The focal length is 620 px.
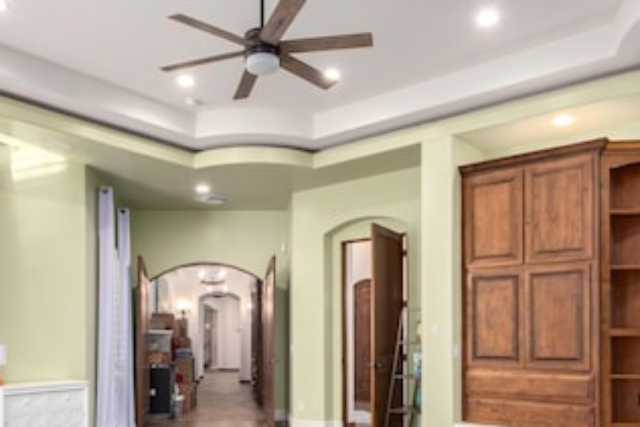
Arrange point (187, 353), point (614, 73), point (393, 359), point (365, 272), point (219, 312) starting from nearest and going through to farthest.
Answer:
point (614, 73), point (393, 359), point (365, 272), point (187, 353), point (219, 312)

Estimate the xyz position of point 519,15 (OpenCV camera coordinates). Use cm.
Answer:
(137, -136, 471)

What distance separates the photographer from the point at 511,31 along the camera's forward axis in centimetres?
495

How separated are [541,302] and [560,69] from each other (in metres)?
1.87

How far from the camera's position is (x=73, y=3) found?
13.7ft

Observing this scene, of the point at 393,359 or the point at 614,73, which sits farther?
the point at 393,359

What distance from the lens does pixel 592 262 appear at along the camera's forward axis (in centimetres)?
523

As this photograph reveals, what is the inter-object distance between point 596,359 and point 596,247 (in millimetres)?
892

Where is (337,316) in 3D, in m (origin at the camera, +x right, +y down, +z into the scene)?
(0.19, 1.29, 7.62)

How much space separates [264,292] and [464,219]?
3750 millimetres

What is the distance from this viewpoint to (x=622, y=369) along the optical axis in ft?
17.7

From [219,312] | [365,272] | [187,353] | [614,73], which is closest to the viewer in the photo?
[614,73]

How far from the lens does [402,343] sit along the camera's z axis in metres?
6.75

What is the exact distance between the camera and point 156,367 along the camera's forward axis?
8.93 metres

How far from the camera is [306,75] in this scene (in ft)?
13.3

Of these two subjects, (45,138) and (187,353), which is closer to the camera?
(45,138)

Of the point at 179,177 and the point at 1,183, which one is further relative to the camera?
the point at 179,177

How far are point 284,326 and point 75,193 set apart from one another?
3.71 metres

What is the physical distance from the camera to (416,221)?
7031 mm

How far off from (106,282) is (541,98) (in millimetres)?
4799

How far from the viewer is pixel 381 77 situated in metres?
5.70

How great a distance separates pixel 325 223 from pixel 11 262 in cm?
367

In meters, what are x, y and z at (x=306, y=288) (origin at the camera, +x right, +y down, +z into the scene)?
(-0.18, 0.95, 7.71)
